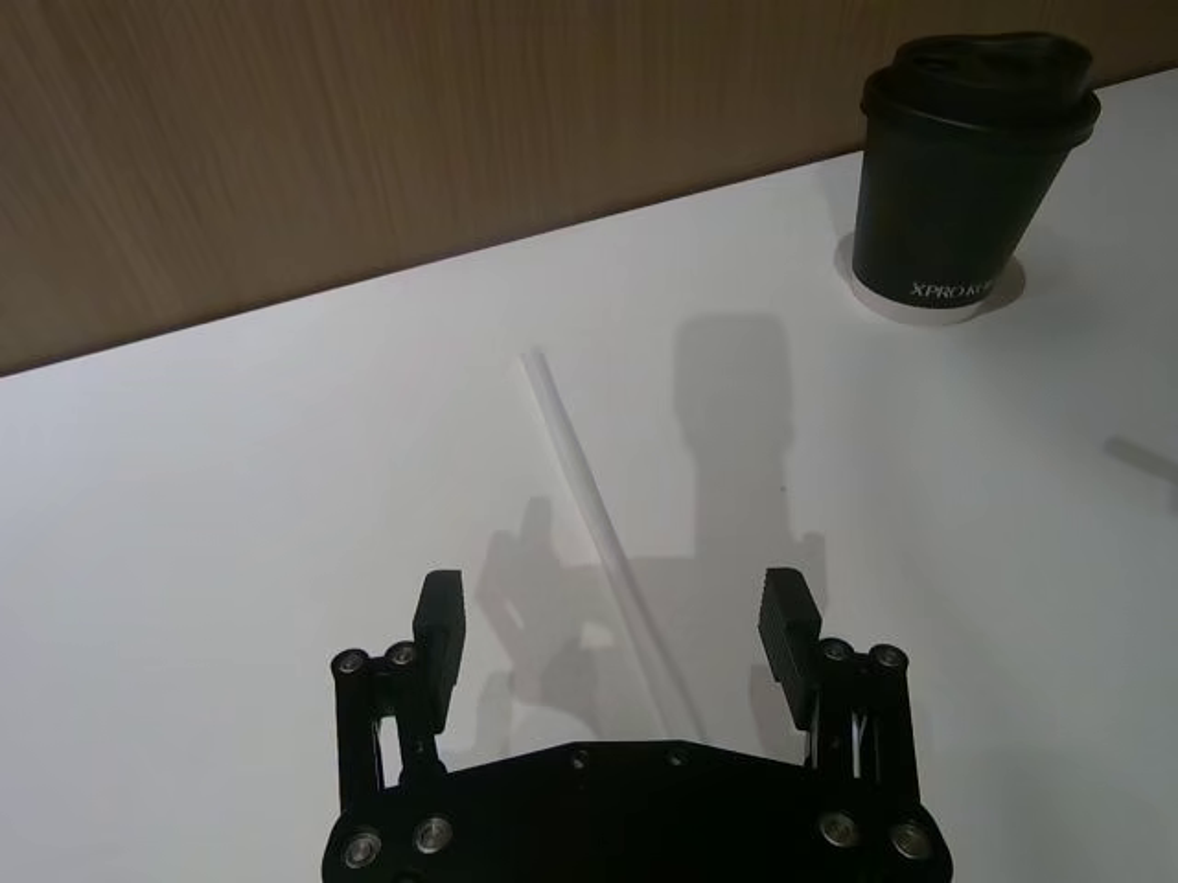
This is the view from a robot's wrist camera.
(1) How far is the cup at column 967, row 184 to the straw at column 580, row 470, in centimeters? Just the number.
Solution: 18.7
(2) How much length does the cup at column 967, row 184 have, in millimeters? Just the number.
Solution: 110
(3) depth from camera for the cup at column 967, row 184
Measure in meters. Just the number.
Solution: 0.279
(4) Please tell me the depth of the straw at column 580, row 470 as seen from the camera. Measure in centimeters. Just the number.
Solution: 28.4
